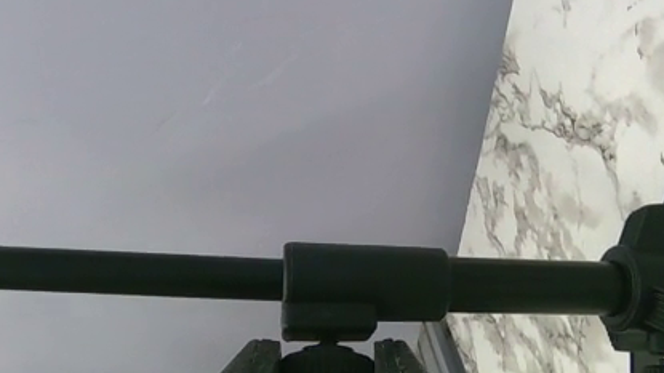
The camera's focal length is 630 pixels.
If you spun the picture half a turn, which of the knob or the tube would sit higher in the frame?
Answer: the knob
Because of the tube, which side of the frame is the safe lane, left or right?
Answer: right
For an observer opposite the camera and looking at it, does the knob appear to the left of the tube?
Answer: yes
